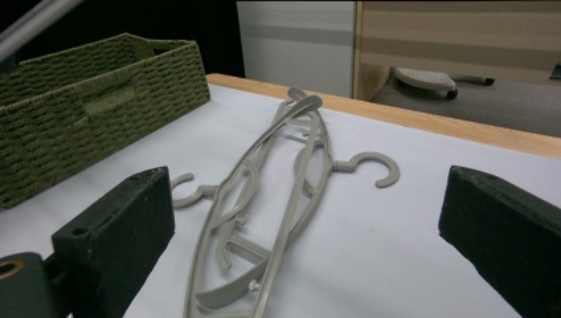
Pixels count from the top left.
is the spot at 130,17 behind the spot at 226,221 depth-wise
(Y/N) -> Y.
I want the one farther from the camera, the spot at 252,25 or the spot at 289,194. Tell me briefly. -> The spot at 252,25 sits farther back.
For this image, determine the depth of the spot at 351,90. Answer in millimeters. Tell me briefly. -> Somewhere near 1599 mm.
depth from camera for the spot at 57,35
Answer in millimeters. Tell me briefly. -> About 990 mm.
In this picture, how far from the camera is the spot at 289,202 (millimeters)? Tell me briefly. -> It's about 320 mm away.
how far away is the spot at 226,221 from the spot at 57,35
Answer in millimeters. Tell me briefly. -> Just about 1100 mm.
